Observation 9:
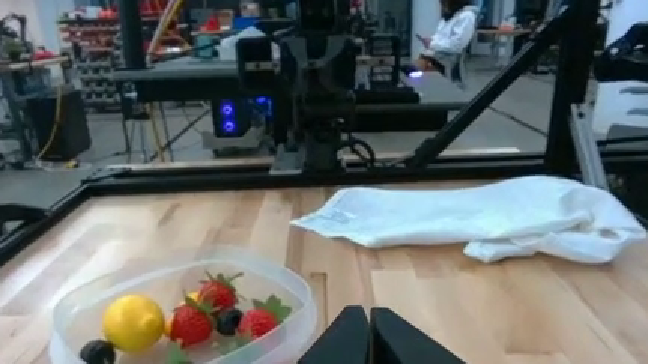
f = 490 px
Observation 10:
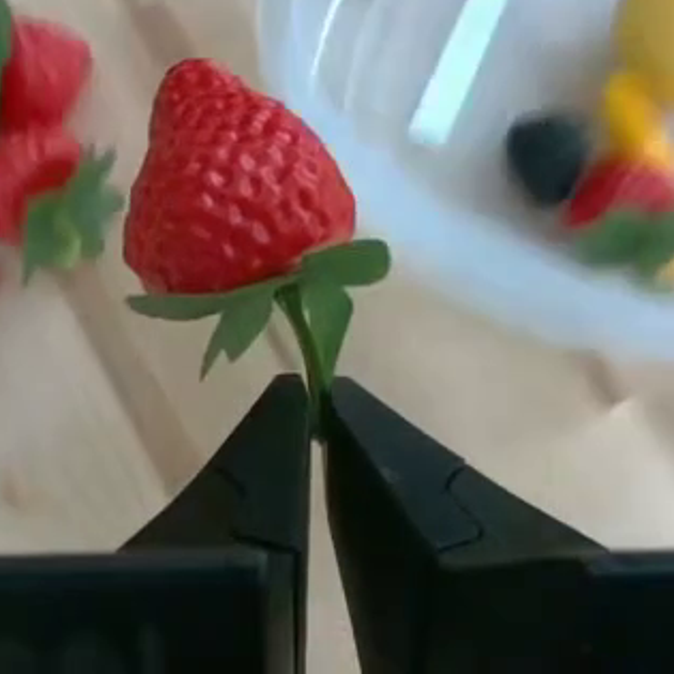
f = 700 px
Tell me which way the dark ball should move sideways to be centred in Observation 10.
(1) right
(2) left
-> 2
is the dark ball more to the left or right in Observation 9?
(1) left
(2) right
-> 1
